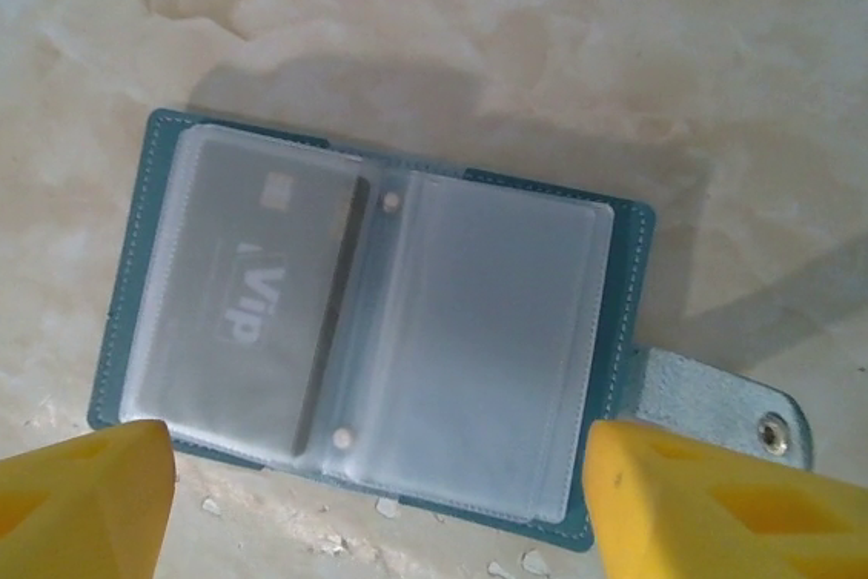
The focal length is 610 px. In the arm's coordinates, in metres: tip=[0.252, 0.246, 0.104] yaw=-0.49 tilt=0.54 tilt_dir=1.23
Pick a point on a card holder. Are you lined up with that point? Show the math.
Card holder: at (401, 327)
Going straight down, the gripper lands at: (405, 367)
Offset right in the picture ≈ -0.001 m
Offset up in the picture ≈ 0.012 m
Picture right, in the arm's axes = (cos(yaw), sin(yaw)) = (cos(-0.49), sin(-0.49)) = (0.882, -0.471)
Picture up, in the arm's axes = (-sin(yaw), cos(yaw)) = (0.471, 0.882)
Move = offset right * picture right + offset up * picture up = -0.001 * (0.882, -0.471) + 0.012 * (0.471, 0.882) = (0.005, 0.011) m
Goal = tip + move = (0.252, 0.246) + (0.005, 0.011) = (0.257, 0.257) m
Distance to move = sqrt(0.005^2 + 0.011^2) = 0.012 m
Lined up (within 0.02 m)? 0.012 < 0.02, so yes
